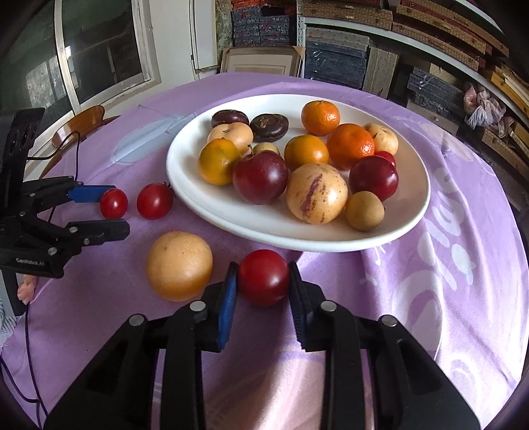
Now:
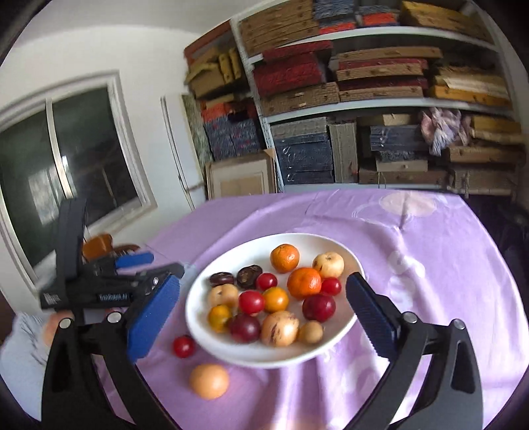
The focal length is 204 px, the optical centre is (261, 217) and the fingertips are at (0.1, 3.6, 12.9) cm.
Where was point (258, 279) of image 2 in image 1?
[282, 130]
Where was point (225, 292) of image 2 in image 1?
[234, 130]
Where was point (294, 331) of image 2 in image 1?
[343, 199]
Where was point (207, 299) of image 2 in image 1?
[203, 142]
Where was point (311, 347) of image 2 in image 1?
[359, 234]
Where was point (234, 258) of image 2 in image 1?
[250, 108]
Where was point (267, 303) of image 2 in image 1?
[299, 151]
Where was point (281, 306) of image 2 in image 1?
[319, 161]
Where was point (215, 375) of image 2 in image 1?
[190, 254]
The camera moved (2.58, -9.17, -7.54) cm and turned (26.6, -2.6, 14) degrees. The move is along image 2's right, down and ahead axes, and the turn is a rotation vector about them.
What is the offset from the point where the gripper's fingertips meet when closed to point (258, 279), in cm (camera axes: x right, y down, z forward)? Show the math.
Same point in image 1: (282, 130)
Lens distortion: too large to triangulate
Estimated depth ≈ 29.1 cm
Right of the camera ≈ -0.5 cm
Down from the camera ≈ 9.0 cm
From the fingertips = (right, down, depth) − fingertips = (-0.5, 9.0, 29.1) − (0.1, 3.6, 12.9) = (-0.6, 5.4, 16.2) cm
Between the fingers? no
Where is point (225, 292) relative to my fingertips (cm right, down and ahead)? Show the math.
Same point in image 1: (234, 130)
Lens distortion: too large to triangulate
Estimated depth ≈ 26.8 cm
Right of the camera ≈ -5.1 cm
Down from the camera ≈ 10.5 cm
From the fingertips = (right, down, depth) − fingertips = (-5.1, 10.5, 26.8) − (0.1, 3.6, 12.9) = (-5.2, 6.9, 13.9) cm
Between the fingers? no
